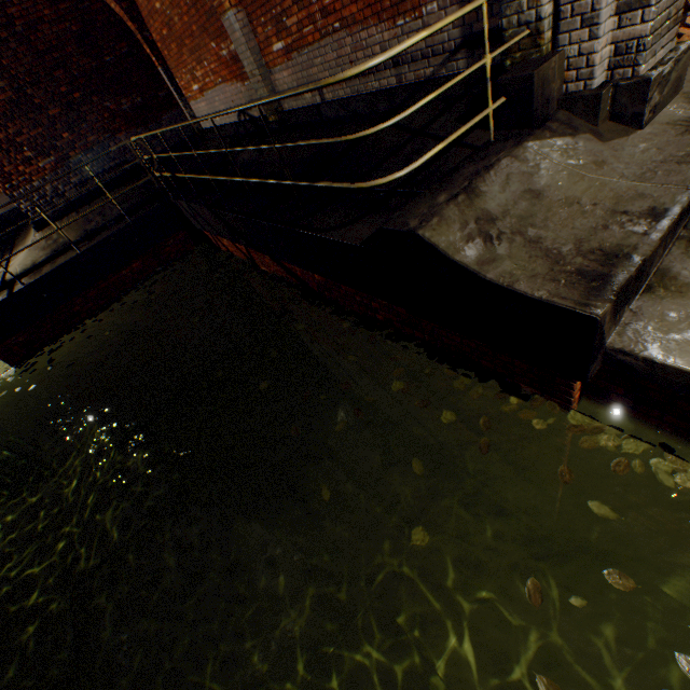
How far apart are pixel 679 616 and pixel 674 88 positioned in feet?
18.0

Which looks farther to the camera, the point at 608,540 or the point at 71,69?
the point at 71,69

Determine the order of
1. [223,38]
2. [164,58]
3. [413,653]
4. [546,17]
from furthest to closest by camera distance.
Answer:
[164,58], [223,38], [413,653], [546,17]

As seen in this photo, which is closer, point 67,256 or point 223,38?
point 223,38

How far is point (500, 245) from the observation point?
2559mm

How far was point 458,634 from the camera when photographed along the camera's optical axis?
498 cm

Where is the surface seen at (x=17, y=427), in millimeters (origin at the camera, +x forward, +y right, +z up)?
(12977, -12307, -3102)

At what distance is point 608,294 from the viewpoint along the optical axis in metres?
2.06

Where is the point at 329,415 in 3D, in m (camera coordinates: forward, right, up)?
(8.11, -0.37, -1.66)

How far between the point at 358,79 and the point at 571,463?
5.68 metres

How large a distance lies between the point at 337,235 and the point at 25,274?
26.7ft

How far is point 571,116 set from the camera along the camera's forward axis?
10.6ft

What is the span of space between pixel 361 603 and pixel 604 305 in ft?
19.8

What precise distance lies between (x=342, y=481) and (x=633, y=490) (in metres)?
5.03

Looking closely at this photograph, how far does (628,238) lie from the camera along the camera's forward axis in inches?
90.9

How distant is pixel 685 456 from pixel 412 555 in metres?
4.47

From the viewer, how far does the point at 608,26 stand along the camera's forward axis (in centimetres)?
286

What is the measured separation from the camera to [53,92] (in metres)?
7.97

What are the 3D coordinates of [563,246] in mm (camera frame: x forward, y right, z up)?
(2436, 1541, 696)

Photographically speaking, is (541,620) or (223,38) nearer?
(541,620)

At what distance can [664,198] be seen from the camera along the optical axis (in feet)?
8.05

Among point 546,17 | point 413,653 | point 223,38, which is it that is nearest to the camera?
point 546,17

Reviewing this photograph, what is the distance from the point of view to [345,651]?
5.40 metres
